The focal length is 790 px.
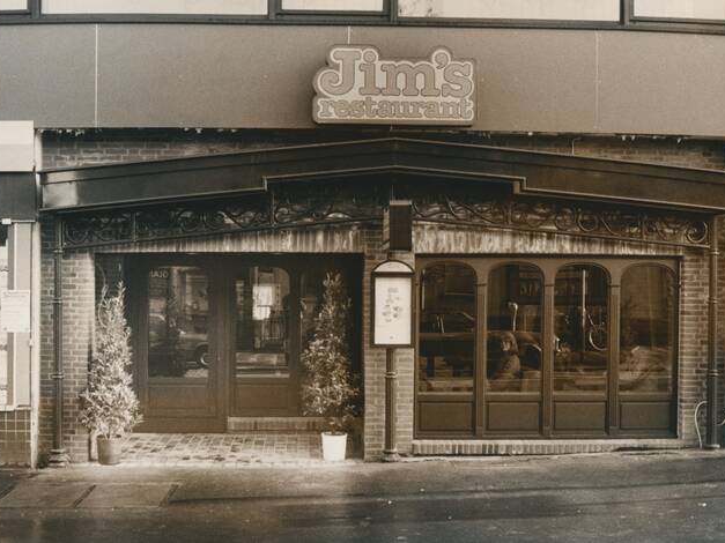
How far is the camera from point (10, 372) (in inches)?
375

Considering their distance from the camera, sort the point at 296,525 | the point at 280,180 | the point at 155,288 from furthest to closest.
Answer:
the point at 155,288, the point at 280,180, the point at 296,525

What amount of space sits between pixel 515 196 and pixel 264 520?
4.91 metres

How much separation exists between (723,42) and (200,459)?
847 centimetres

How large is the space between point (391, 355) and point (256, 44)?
415 cm

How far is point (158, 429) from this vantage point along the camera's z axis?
438 inches

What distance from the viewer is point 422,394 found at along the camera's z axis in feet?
32.8

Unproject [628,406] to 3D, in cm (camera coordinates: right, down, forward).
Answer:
(346, 175, 1018)

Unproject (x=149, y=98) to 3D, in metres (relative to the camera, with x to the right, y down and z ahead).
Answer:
(-2.58, -2.10, 9.57)

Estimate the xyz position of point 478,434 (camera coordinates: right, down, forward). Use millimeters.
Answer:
(1472, 2083, 9989)

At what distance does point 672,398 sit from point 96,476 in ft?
23.8

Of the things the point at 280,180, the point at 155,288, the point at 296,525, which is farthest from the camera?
the point at 155,288

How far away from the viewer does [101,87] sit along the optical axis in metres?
9.56

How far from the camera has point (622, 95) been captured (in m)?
9.80

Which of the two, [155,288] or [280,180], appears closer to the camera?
[280,180]

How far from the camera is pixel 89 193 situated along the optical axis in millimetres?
9388

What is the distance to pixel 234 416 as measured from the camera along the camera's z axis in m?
11.3

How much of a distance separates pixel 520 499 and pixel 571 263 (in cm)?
333

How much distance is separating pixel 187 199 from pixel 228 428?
11.8 ft

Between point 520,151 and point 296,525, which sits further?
point 520,151

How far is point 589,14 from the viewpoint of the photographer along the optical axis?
32.4ft

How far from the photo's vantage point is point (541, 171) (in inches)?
371

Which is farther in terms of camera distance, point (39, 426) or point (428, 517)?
point (39, 426)
